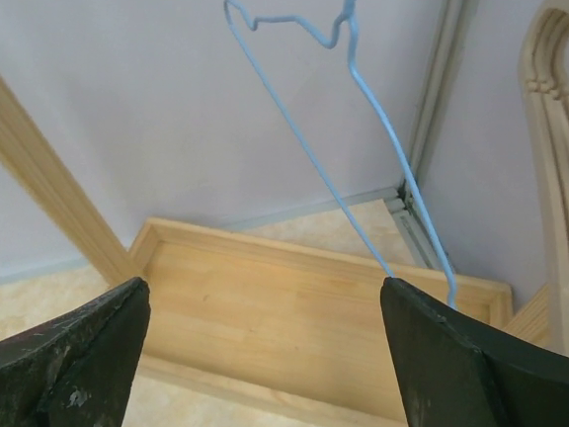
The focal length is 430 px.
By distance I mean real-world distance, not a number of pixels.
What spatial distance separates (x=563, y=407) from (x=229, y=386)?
0.52 meters

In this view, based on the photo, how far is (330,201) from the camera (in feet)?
2.58

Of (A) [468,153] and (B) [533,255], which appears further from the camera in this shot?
(A) [468,153]

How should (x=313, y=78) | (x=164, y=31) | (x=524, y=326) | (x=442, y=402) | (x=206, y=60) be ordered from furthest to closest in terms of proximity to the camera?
1. (x=313, y=78)
2. (x=206, y=60)
3. (x=164, y=31)
4. (x=524, y=326)
5. (x=442, y=402)

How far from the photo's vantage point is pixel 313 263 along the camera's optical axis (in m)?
0.67

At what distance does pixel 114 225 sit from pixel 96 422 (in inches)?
26.45

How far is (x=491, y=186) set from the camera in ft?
1.94

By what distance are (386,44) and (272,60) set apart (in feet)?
0.53

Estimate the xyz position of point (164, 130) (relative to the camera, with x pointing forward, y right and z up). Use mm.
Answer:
(613, -172, 118)

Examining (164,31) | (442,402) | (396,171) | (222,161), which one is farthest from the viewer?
(396,171)

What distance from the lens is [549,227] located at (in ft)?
0.91

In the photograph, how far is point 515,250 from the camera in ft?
1.87

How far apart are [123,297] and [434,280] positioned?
1.853 feet

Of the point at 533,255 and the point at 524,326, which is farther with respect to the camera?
the point at 533,255

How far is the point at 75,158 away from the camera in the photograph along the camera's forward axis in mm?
611

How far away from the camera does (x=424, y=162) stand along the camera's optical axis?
74.6 cm

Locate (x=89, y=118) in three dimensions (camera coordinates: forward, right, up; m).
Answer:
(0.570, -0.262, 0.128)

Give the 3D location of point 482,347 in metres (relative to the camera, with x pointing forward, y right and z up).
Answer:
(0.084, 0.039, -0.026)

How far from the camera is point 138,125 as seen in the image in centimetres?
59.6

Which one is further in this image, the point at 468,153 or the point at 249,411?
the point at 468,153

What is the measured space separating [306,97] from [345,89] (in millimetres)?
59

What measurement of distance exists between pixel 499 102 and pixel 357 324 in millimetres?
354

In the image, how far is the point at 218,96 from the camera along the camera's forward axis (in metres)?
0.59
